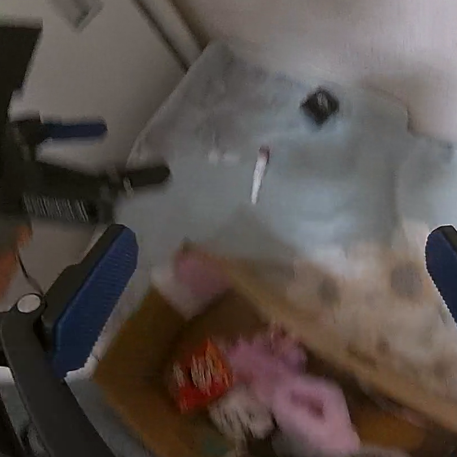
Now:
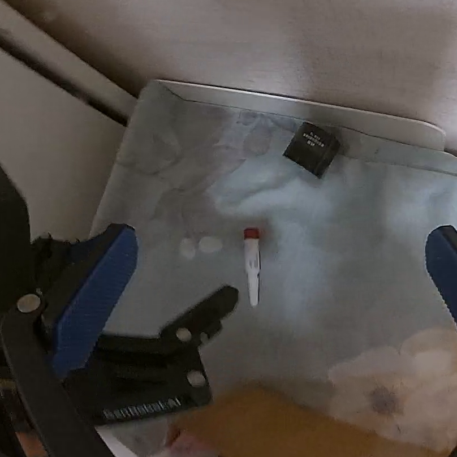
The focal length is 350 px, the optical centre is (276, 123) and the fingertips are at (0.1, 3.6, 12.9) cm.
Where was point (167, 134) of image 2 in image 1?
[217, 80]
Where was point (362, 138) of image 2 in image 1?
[354, 105]
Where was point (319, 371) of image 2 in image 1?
[287, 259]
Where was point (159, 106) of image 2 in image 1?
[217, 60]
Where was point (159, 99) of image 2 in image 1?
[219, 55]
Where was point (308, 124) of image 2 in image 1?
[320, 89]
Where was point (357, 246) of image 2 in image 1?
[334, 177]
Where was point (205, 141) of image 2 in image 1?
[244, 89]
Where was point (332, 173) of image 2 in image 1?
[328, 125]
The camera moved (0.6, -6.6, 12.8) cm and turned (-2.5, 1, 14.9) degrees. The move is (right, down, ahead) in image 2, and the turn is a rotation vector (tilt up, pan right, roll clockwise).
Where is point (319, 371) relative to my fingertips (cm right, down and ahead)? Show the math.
Same point in image 1: (287, 259)
Lens distortion: too large to triangulate
Depth ~ 20.6 cm
Right of the camera ~ 3.1 cm
Down from the camera ~ 18.0 cm
From the fingertips = (right, down, depth) - fingertips = (3.1, 18.0, 20.6) - (0.1, 3.6, 12.9) = (3.0, 14.4, 7.7) cm
Between the fingers? no
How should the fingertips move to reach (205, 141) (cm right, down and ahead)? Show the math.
Same point in image 1: (244, 89)
Lens distortion: small
Without the rotation = (244, 89) rotated by (2.5, -1, -14.9) degrees = (228, 84)
Parallax in y = 84 - 141 = -57 px
Pixels from centre = 84 - 123 = -39 px
Depth = (focal length * move down - pixels from centre * move ahead) / parallax = (350 * (-6.6) - (-39) * 12.8) / (-57) = (-2310 - (-499.2)) / (-57) = -1810.8 / (-57) = 31.8 cm
Right of the camera ~ -6.6 cm
Down from the camera ~ 1.7 cm
From the fingertips = (right, down, depth) - fingertips = (-6.6, 1.7, 31.8) - (0.1, 3.6, 12.9) = (-6.7, -1.9, 18.9) cm
Between the fingers? no
